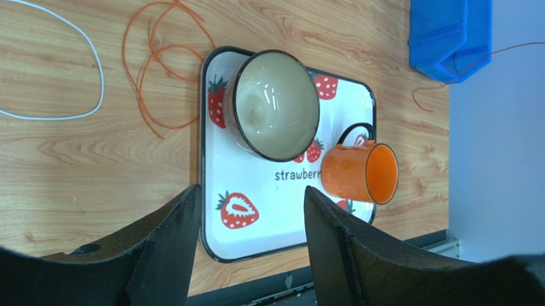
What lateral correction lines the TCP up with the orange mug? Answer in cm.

Relative to the jaws, the side-to-side position of the orange mug is 14.7 cm right.

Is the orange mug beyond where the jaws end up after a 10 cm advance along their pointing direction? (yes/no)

Yes

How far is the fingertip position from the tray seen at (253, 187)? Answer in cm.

The straight-line distance between the gripper tips and the tray is 25.5 cm.

